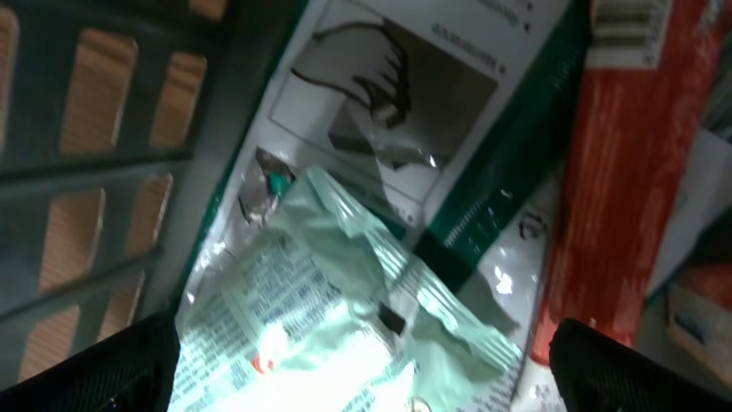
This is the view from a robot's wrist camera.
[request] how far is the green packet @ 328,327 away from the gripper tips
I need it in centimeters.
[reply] approx. 1.1 cm
